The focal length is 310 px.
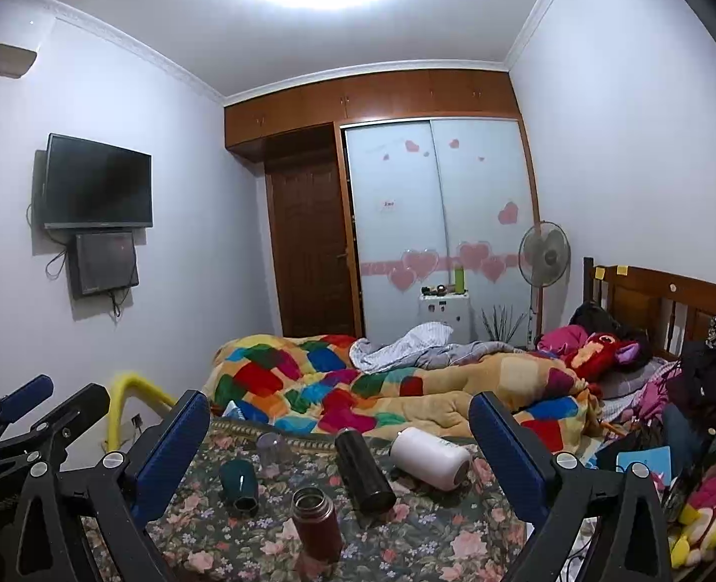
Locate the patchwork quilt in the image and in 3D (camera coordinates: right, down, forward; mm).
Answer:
(347, 378), at (-39, 321, 1111)

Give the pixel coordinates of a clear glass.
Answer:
(273,448)

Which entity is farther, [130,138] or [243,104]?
[243,104]

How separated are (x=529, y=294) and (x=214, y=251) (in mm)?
2529

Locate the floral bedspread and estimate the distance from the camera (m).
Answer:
(396, 563), 0.308 m

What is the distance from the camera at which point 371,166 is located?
2.31 metres

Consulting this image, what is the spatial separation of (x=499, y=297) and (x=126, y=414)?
2.63 metres

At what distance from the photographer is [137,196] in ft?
4.26

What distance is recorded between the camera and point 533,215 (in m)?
2.17

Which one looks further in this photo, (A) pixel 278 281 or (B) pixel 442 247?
(A) pixel 278 281

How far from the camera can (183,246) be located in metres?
1.83

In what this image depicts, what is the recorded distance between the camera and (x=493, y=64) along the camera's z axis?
1.97 m

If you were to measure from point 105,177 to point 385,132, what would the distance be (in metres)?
2.01

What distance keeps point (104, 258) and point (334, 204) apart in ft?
7.38

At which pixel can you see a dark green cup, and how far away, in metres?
(239, 480), 0.440 metres

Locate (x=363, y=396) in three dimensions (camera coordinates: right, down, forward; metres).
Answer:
(0.021, 0.356, 1.010)

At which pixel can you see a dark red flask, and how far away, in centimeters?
(315, 525), 30.6 centimeters

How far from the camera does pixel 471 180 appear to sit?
2206 mm

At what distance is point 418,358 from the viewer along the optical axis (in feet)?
3.56

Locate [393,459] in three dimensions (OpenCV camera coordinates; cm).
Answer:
(6.9, 30.6, 50.3)

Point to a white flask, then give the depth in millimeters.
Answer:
[430,458], 453 millimeters

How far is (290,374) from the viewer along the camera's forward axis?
43.78 inches

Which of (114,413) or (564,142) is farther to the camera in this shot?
(564,142)
